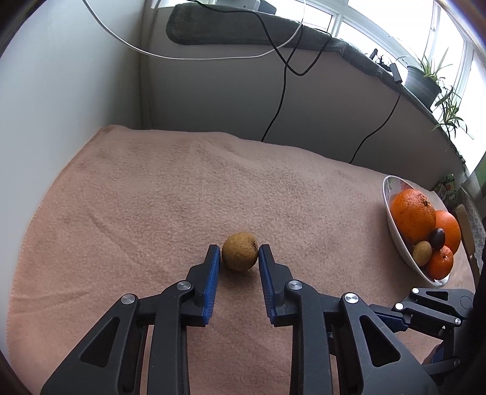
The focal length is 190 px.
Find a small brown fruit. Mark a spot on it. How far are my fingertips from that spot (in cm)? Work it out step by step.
Where the fingertips would meet: pixel (238, 250), depth ≈ 13.1 cm
Small brown fruit: pixel (240, 249), depth ≈ 11.1 cm
Ahead = object depth − fingertip depth = 11.1 − 13.1 = -2.0 cm
Right of the fingertips ≈ 0.1 cm
Down from the fingertips ≈ -0.6 cm
Distance = √(ahead² + right² + down²) = √((-2.0)² + 0.1² + (-0.6)²) = 2.1 cm
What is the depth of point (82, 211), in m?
0.118
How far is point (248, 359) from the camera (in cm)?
8.2
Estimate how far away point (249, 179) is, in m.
0.180
